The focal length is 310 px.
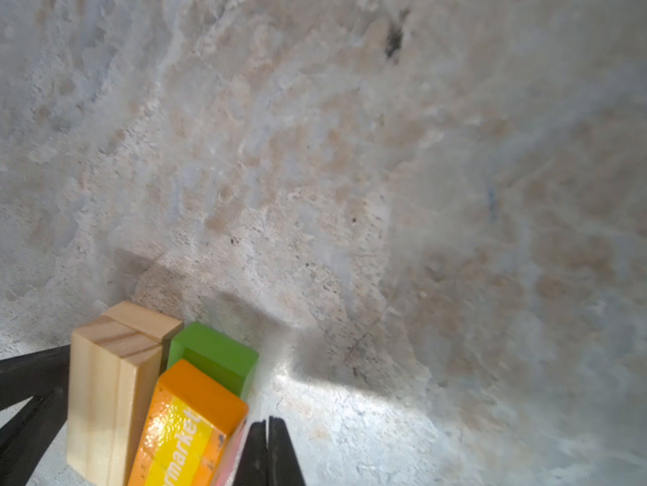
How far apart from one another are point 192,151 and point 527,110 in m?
0.095

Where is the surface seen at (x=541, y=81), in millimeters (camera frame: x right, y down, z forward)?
(49, -35, 86)

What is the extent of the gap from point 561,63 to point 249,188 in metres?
0.083

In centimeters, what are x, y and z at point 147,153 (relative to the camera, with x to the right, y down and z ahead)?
(-6.6, -3.1, 10.7)

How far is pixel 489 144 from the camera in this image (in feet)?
0.293

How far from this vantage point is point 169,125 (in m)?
0.103

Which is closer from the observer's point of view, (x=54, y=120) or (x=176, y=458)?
(x=176, y=458)

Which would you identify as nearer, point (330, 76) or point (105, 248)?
point (330, 76)

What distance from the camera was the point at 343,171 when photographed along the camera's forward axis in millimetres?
96

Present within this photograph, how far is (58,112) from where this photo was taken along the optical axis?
0.111 meters

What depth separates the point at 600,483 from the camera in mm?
99

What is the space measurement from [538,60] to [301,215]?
0.217 ft

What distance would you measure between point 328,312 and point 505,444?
63 mm

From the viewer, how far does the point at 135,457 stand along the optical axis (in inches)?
3.68

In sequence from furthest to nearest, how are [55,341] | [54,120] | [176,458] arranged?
1. [55,341]
2. [54,120]
3. [176,458]

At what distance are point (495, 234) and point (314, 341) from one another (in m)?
0.061

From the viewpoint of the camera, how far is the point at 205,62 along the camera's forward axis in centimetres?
9.8

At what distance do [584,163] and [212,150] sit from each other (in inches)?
3.94

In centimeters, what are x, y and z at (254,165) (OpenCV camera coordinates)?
(-2.4, -2.4, 10.1)

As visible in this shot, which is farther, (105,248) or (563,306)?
(105,248)

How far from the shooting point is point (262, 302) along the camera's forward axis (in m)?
0.108

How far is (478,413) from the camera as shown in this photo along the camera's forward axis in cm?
10.1

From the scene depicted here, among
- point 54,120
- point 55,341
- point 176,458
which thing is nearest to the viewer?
point 176,458
